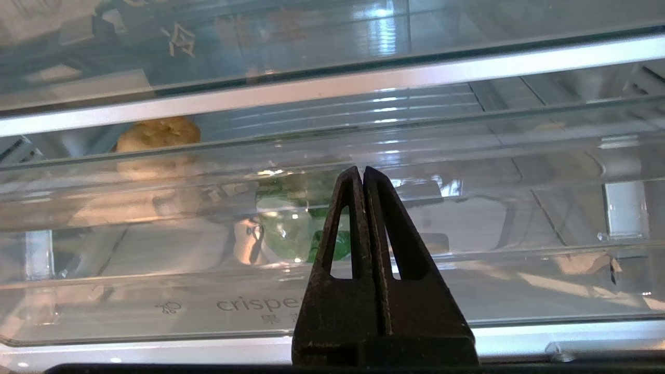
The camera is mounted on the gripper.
Question: camera to the surface at x=585, y=324 distance pls
Reply in plain English.
Answer: The camera is 22.4 cm from the surface at x=585, y=324.

